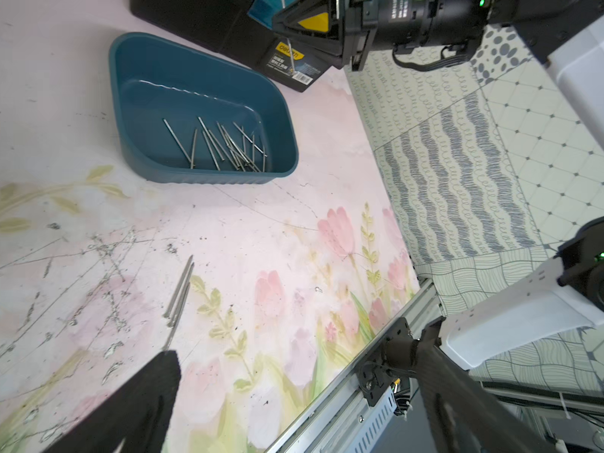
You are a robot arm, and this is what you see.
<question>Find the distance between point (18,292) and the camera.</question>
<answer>22.4 cm, roughly.</answer>
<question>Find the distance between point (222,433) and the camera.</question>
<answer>30.6 cm, roughly.</answer>
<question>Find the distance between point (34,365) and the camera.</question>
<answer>22.2 cm, roughly.</answer>
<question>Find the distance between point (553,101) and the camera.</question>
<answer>50.7 cm, roughly.</answer>
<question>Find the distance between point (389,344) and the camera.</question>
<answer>50.7 cm, roughly.</answer>
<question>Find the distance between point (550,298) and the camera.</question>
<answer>27.3 cm, roughly.</answer>
